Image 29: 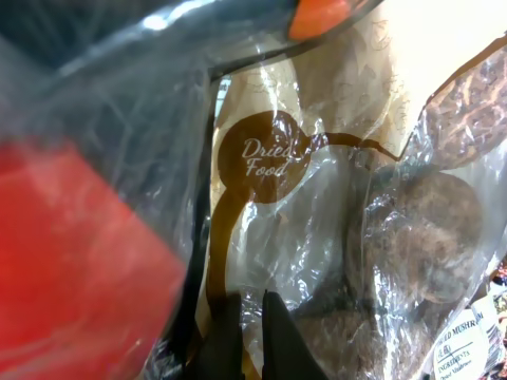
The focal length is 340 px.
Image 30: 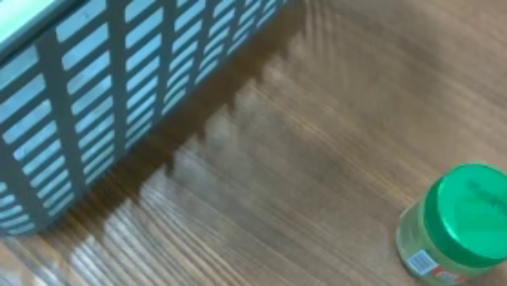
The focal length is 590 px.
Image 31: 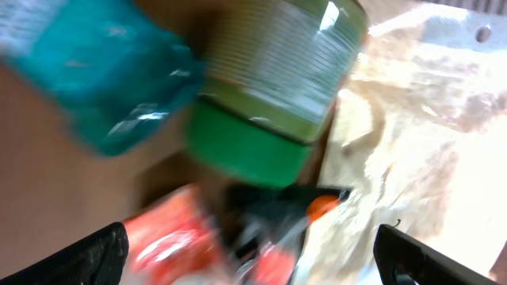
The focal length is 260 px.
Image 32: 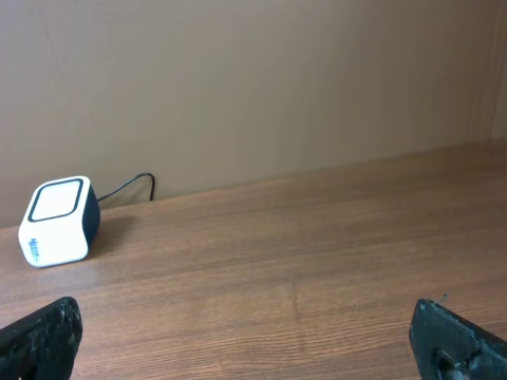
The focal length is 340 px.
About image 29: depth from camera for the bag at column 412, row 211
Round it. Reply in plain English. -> Its depth is about 4 inches.
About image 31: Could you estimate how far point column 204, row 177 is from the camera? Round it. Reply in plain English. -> It's 7 inches away.
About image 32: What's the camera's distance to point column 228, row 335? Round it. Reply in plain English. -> Somewhere near 13 inches.
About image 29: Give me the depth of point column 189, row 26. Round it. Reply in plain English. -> It's 3 inches away.
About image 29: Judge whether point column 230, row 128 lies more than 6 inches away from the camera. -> nope
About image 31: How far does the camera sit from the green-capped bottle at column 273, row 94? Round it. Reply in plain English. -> About 4 inches.
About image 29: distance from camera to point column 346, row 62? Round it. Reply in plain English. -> Maybe 4 inches.
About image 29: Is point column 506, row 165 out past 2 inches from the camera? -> yep
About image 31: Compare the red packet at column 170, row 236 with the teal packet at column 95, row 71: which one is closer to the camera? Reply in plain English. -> Should be the teal packet.
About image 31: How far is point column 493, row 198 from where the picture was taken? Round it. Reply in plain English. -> Estimated at 7 inches.
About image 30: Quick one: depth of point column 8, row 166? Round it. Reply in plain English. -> Roughly 11 inches.
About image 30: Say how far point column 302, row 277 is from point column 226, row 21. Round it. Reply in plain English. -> Approximately 8 inches.
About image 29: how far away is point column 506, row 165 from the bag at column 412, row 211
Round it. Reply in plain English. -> It's about 2 inches.
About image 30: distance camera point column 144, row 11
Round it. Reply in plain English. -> Roughly 11 inches from the viewpoint.
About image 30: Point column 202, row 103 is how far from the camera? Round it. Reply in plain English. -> 19 inches from the camera.
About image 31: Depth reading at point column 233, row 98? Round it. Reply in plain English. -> Roughly 4 inches from the viewpoint.
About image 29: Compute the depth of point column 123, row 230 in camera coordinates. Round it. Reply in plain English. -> The camera is 3 inches from point column 123, row 230.
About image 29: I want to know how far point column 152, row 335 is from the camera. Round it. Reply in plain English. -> Roughly 3 inches.
